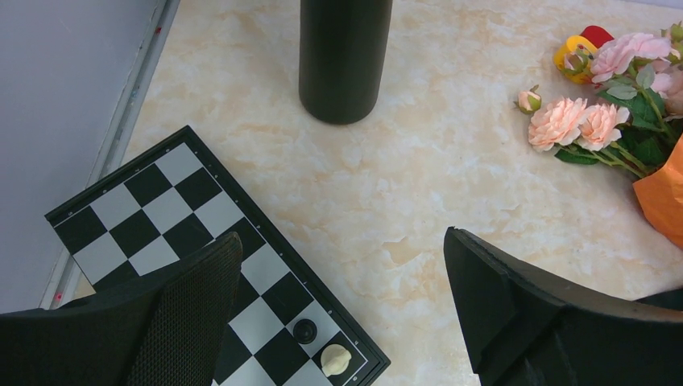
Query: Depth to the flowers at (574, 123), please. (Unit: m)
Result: 0.402
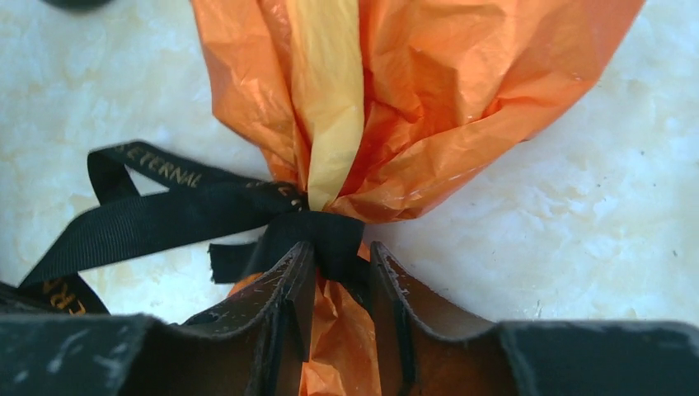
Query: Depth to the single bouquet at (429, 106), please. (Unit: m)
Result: 0.148
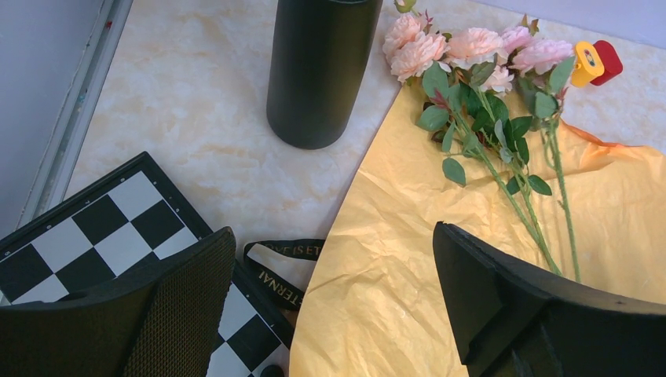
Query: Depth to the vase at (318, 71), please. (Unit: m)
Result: 0.280
